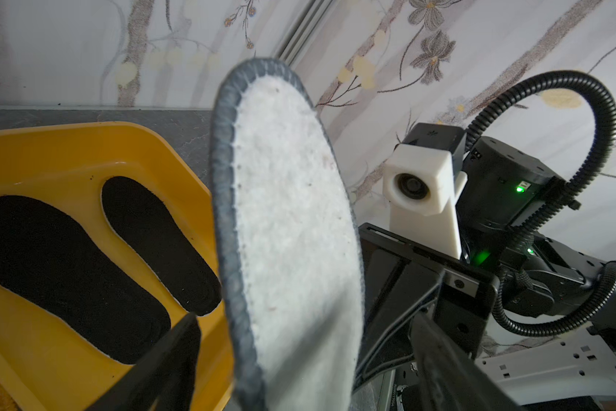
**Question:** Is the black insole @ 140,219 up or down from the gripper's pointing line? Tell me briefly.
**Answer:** Shift down.

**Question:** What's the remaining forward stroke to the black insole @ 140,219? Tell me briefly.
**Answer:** Still 232 millimeters.

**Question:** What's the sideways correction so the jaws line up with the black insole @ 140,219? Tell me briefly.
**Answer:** It comes to 241 millimeters to the left.

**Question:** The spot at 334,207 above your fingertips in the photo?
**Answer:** Yes.

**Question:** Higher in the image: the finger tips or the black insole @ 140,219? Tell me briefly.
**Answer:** In the image, the black insole @ 140,219 appears higher than the finger tips.

